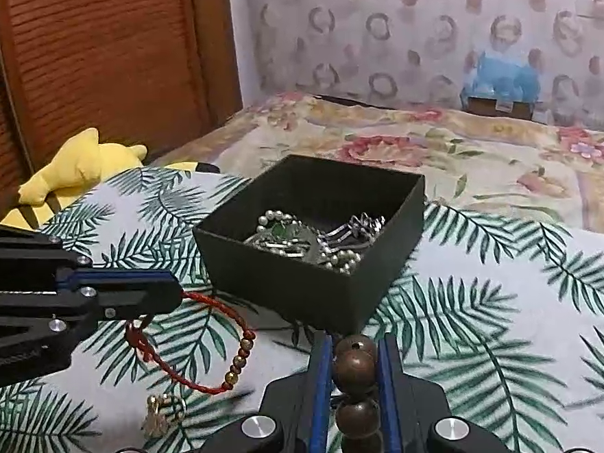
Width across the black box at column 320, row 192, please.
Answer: 15.2 cm
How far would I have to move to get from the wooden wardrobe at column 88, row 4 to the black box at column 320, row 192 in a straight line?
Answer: 103.7 cm
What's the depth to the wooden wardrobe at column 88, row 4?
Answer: 84.5 cm
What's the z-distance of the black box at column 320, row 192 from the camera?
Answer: 36.8 cm
